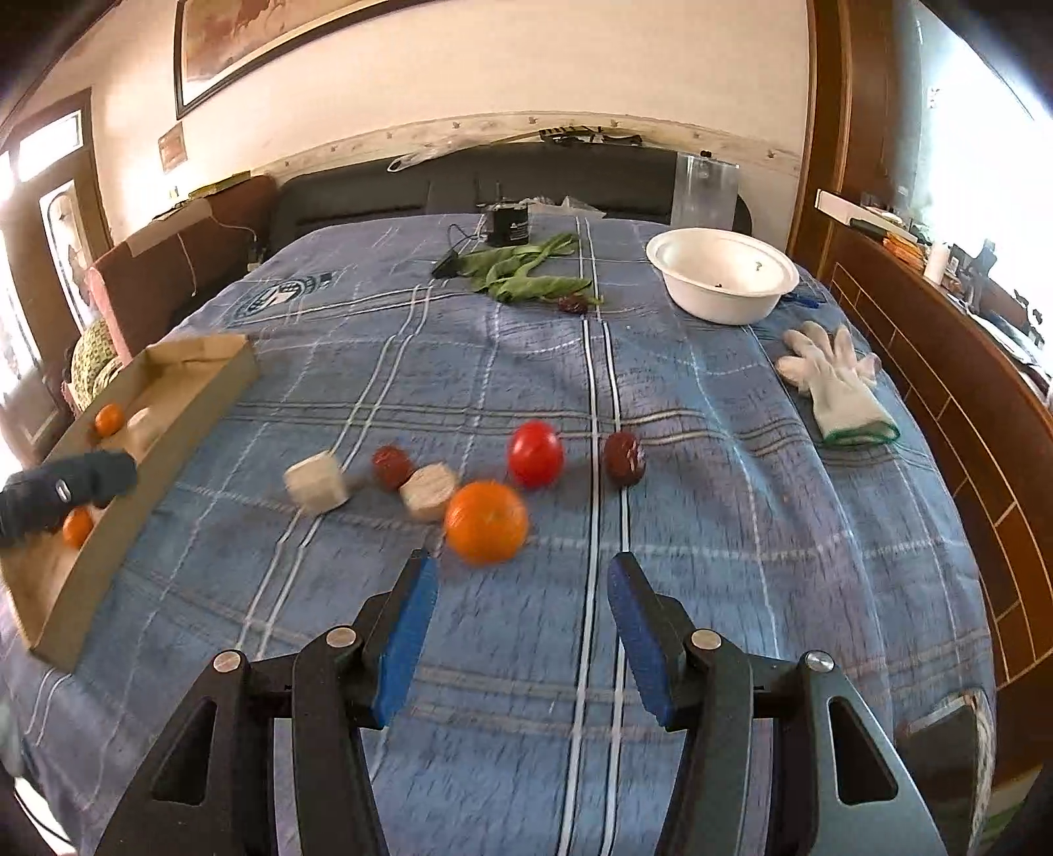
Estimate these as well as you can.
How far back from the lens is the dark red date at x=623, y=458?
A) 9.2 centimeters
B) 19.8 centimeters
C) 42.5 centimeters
B) 19.8 centimeters
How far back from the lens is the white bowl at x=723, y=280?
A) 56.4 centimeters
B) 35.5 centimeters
B) 35.5 centimeters
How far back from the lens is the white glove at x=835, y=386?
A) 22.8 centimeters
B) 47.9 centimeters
A) 22.8 centimeters
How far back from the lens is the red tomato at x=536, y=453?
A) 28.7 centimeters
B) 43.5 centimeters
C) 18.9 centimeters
C) 18.9 centimeters
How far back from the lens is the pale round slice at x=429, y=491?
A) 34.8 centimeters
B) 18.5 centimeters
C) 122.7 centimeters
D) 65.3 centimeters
B) 18.5 centimeters
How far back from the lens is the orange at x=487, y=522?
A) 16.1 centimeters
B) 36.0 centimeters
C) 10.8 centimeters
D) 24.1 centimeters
A) 16.1 centimeters
